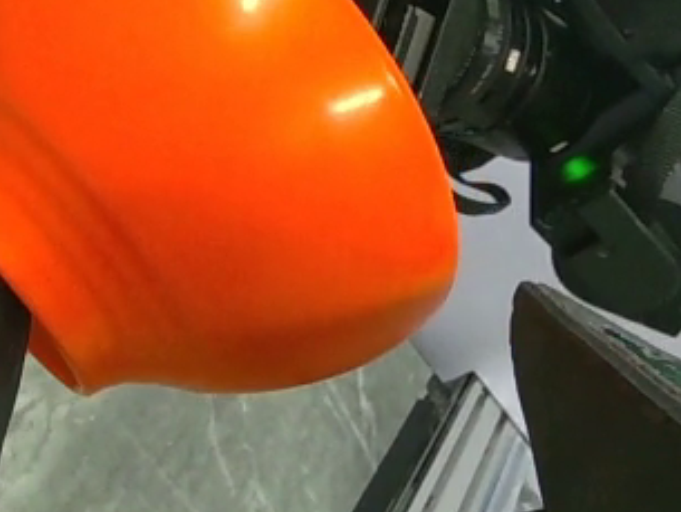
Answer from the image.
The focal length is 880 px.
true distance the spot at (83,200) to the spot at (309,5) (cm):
5
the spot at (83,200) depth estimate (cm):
14
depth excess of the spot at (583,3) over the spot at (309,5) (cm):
14
